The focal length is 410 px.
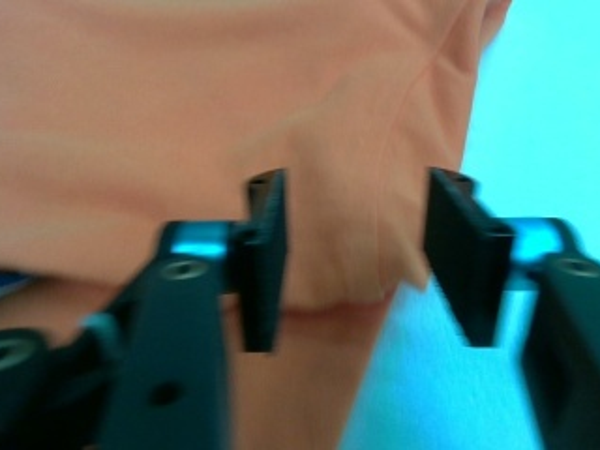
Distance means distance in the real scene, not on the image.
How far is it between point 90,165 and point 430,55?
15.1 cm

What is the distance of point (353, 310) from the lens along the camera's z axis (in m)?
0.117

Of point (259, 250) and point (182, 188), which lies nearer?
point (259, 250)

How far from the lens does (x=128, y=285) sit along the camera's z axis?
74 millimetres

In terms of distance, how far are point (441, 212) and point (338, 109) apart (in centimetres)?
8.5

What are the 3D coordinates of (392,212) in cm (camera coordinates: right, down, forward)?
(3.0, -0.4, 13.1)

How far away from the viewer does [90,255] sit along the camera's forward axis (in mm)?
133

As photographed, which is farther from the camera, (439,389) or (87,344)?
(439,389)

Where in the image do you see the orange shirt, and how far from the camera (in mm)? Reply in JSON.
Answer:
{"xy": [117, 122], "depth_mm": 171}

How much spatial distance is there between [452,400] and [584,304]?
6.9cm

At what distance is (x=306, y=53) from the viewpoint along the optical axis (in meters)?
0.185

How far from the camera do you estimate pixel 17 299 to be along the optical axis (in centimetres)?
12.8

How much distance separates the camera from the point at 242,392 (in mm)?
108

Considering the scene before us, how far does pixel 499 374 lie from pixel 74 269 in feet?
0.435

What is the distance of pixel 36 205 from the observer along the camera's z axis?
0.147m

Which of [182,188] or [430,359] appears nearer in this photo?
[430,359]

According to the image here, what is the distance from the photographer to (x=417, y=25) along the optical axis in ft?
0.660

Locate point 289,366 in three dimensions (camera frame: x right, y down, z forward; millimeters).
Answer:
(-3, 38, 110)
